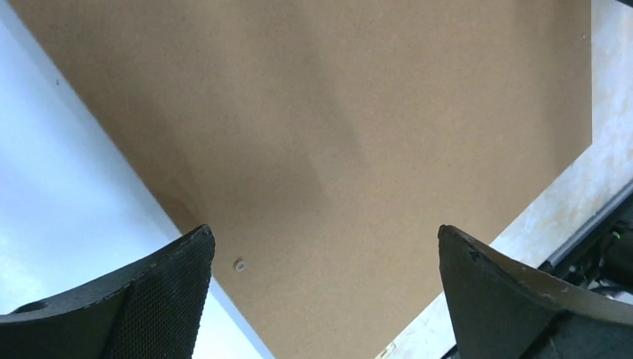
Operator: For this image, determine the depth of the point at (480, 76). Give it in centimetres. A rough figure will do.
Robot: around 23 cm
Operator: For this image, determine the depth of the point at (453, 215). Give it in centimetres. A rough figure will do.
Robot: around 25 cm
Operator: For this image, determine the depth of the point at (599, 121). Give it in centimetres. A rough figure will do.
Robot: around 33 cm
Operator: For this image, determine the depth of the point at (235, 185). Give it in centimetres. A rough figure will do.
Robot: around 17 cm
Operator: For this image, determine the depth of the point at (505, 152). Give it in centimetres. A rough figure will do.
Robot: around 26 cm
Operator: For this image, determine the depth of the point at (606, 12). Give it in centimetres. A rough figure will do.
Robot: around 28 cm
